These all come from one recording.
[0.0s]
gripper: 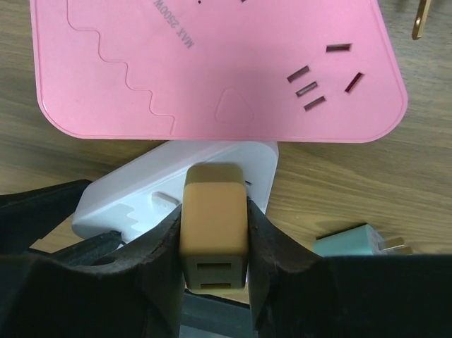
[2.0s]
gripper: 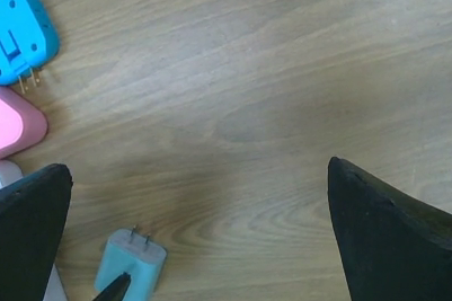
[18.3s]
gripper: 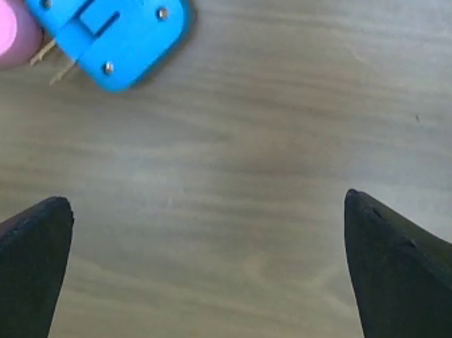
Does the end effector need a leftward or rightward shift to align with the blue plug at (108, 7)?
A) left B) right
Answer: A
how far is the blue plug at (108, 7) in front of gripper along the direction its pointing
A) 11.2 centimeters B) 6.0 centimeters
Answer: A
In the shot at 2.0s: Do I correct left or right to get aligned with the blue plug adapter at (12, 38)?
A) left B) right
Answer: A
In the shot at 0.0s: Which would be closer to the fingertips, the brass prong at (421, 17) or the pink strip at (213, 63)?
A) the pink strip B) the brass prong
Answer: A
